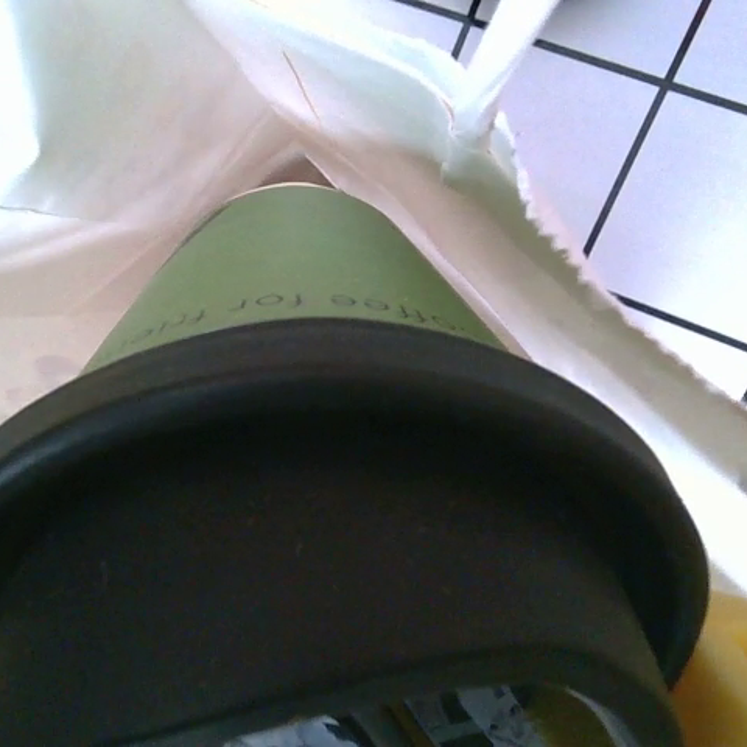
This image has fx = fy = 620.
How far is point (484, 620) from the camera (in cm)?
5.6
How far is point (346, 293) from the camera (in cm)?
8.1
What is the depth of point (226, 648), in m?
0.053
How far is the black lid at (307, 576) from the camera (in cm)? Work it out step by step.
True size: about 3.7 cm
Opposite edges: (306, 321), (308, 715)
Apparent size = sqrt((308 - 306)^2 + (715 - 321)^2) = 394 px
Distance from the camera = focal length * true size / apparent size = 620 * 3.7 / 394 = 5.8 cm
